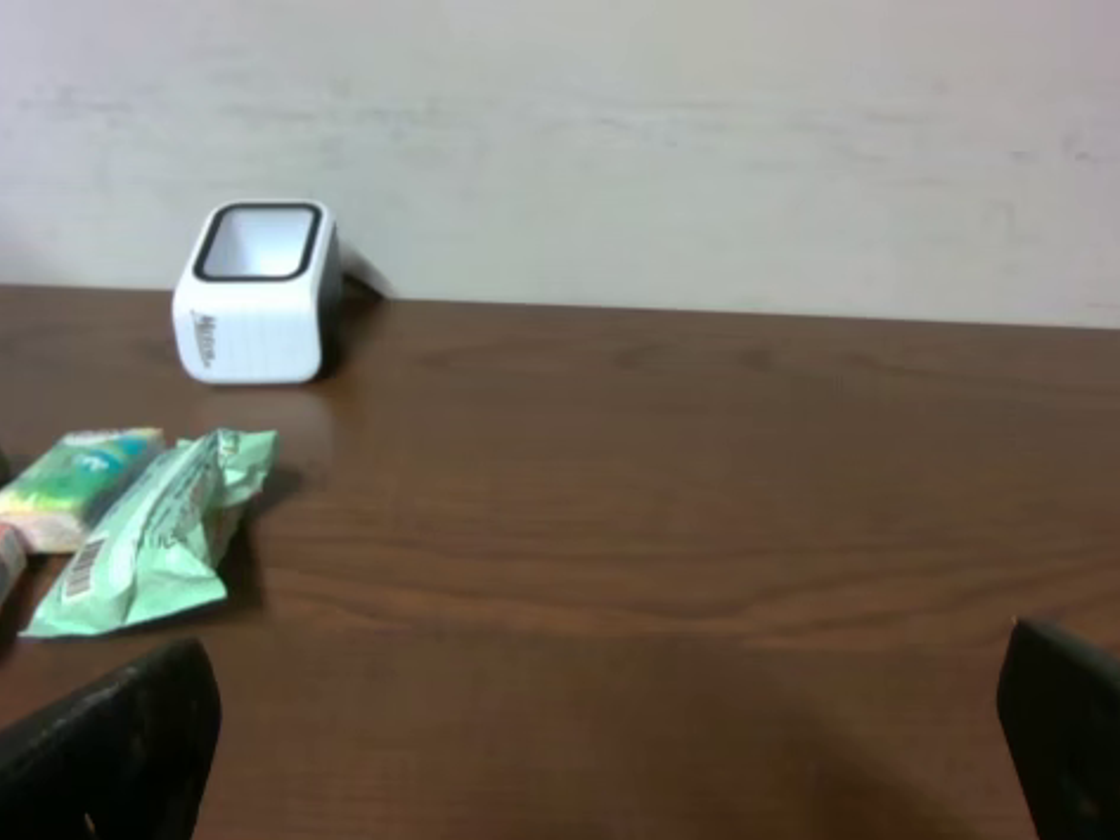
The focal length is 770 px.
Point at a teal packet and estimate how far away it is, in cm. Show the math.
Position in the image: (140, 571)
Edges: (105, 633), (257, 433)
Span in pixels = √((257 - 105)² + (633 - 433)²) = 251 px
Physical span ≈ 10.5 cm
Depth = focal length × physical span / span in pixels = 770 × 10.5 / 251 = 32.2 cm
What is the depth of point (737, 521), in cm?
38.4
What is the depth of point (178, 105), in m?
0.55
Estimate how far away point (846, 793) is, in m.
0.26
